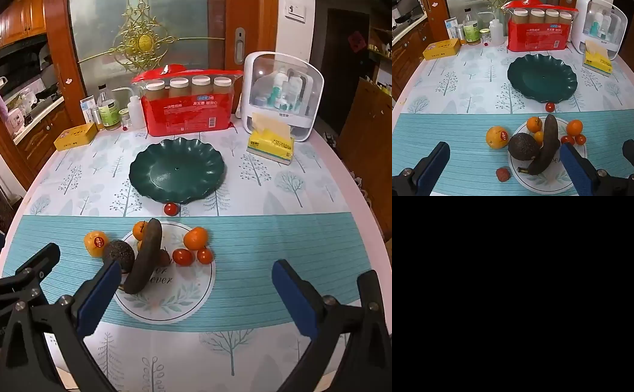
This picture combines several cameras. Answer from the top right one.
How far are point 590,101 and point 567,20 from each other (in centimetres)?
34.8

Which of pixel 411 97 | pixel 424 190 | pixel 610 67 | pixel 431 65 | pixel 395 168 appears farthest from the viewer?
pixel 431 65

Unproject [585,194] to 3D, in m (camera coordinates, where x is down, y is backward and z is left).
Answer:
(0.060, -0.062, -0.048)

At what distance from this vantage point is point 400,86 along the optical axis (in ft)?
3.559

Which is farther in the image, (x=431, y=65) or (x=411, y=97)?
(x=431, y=65)

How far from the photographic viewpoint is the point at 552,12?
463mm

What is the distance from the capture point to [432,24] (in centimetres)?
61.7

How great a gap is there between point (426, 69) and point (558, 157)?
625 millimetres

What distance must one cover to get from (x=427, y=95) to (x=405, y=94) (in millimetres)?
132

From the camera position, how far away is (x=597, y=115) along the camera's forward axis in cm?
37.3

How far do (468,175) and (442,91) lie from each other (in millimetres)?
305

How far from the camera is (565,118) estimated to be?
0.367 meters

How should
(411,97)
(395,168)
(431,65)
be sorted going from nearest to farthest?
1. (395,168)
2. (411,97)
3. (431,65)

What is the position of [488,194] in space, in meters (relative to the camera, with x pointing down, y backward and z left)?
(0.210, -0.238, 0.050)

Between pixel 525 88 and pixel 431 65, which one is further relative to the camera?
pixel 431 65

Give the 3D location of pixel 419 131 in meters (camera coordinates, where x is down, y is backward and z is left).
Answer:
(0.099, -0.332, 0.277)

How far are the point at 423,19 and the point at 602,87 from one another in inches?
84.98

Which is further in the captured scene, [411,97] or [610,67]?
[610,67]

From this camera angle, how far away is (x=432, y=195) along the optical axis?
22.0cm

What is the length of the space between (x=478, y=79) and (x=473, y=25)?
305 millimetres

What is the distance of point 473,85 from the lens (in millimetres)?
453

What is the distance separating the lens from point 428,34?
1.592 m

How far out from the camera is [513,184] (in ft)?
0.840
